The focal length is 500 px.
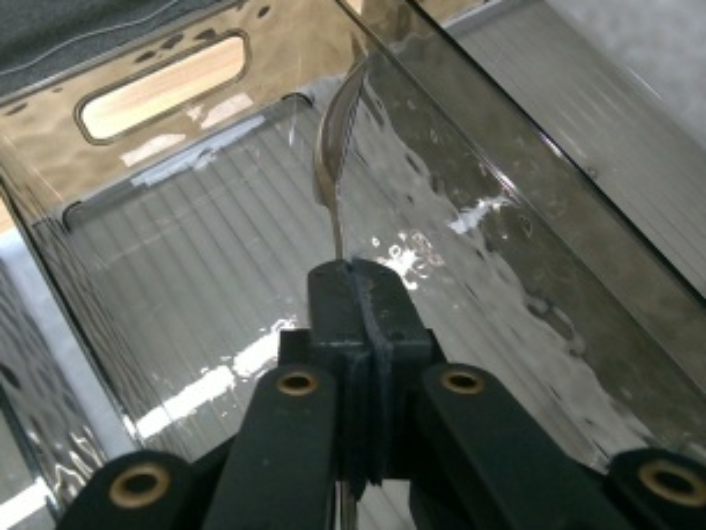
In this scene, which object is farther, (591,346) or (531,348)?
(531,348)

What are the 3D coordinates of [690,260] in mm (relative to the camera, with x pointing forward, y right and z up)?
(276, 174, 2)

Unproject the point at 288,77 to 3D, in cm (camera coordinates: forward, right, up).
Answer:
(26.9, -3.6, 10.1)

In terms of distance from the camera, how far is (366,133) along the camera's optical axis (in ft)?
0.872

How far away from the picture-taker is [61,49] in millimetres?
1043

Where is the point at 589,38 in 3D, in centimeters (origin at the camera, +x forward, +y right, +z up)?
(32.9, 14.7, 14.2)

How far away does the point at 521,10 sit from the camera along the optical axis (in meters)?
0.333

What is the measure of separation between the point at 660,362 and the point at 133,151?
0.237 metres

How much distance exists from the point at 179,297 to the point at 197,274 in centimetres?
1.4

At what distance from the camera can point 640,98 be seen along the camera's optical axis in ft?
1.036

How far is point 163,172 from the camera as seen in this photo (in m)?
0.255

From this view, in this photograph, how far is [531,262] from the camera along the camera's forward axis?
0.207 metres

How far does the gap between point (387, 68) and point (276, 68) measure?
72 mm

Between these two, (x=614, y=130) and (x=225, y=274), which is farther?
(x=614, y=130)

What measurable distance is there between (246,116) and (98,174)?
0.084m

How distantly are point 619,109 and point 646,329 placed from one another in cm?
18.6

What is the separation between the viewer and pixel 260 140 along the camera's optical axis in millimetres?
271

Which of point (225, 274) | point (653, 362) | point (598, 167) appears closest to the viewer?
point (653, 362)

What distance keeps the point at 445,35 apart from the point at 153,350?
0.607 feet

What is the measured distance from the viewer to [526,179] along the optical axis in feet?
0.665

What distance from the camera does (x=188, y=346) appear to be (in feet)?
0.733

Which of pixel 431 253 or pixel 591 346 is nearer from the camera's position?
pixel 591 346

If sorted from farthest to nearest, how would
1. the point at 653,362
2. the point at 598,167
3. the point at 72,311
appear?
1. the point at 598,167
2. the point at 653,362
3. the point at 72,311
